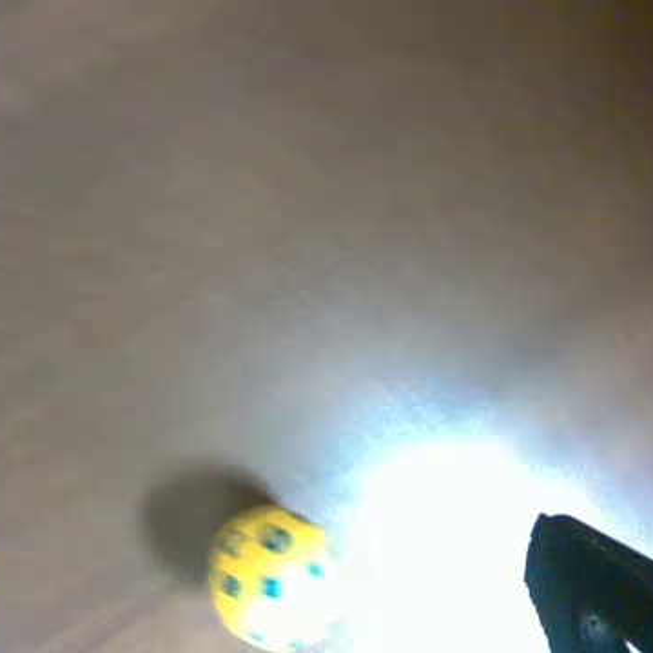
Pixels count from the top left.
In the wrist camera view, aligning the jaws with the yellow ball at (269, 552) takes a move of 0.00 meters right and 0.14 meters down.
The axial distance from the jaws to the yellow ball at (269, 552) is 0.13 meters.
